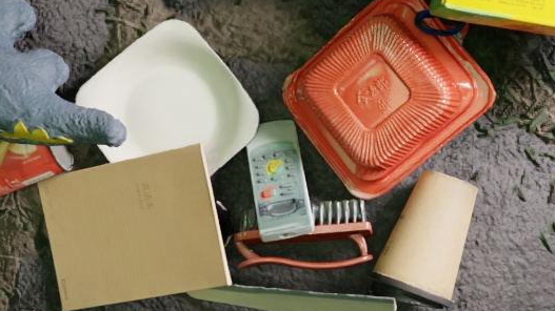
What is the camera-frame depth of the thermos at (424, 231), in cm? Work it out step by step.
Edge pixels: (440, 172), (411, 301)
Real size across the line of sight ≈ 13.6 cm
Size in the image = √((440 - 411)² + (301 - 172)²) = 132 px
Focal length ≈ 970 px
Depth = focal length · real size / size in the image = 970 · 13.6 / 132 = 99.9 cm
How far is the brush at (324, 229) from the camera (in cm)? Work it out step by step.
Edge pixels: (234, 245), (372, 230)
Real size across the line of sight ≈ 14.6 cm
Size in the image = √((372 - 234)² + (245 - 230)²) = 139 px
Depth = focal length · real size / size in the image = 970 · 14.6 / 139 = 101.9 cm
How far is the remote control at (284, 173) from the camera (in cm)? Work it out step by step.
Edge pixels: (269, 121), (289, 239)
Real size across the line of sight ≈ 12.4 cm
Size in the image = √((289 - 269)² + (239 - 121)²) = 120 px
Depth = focal length · real size / size in the image = 970 · 12.4 / 120 = 100.2 cm
